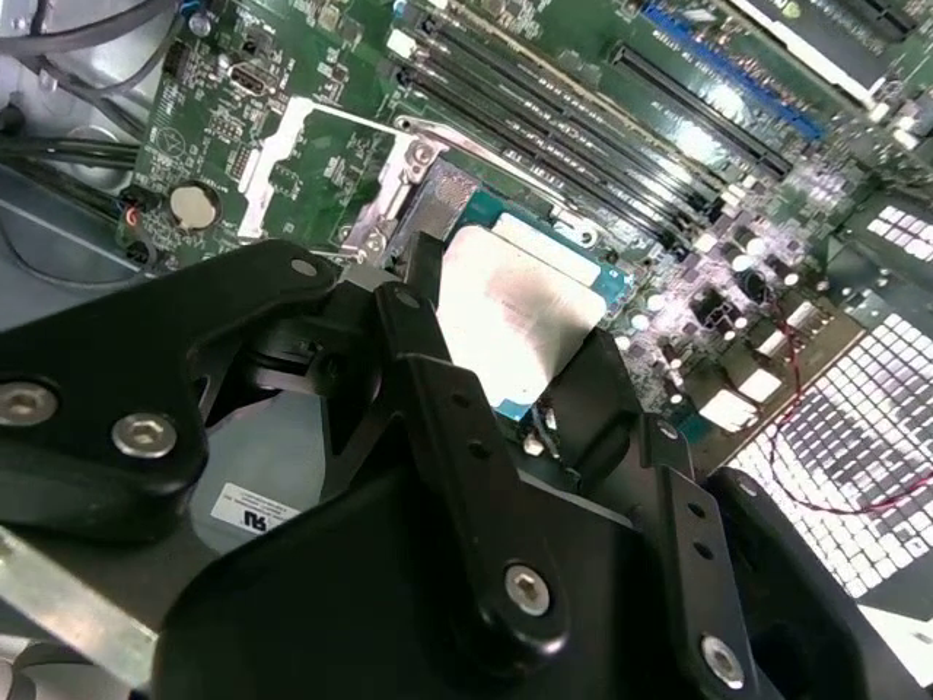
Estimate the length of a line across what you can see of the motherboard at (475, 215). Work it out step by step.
Real size ≈ 32.0 cm
Endpoints: (127, 215), (850, 215)
Size in the image = 850 - 127 = 723 px
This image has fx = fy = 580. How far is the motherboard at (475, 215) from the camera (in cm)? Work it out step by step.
Distance = focal length * real size / size in the image = 580 * 32.0 / 723 = 25.7 cm
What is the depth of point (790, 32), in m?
0.16
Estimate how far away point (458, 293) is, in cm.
14.9
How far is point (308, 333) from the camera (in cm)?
10.4
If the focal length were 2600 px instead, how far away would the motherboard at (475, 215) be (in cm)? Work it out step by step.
Distance = focal length * real size / size in the image = 2600 * 32.0 / 723 = 115.1 cm
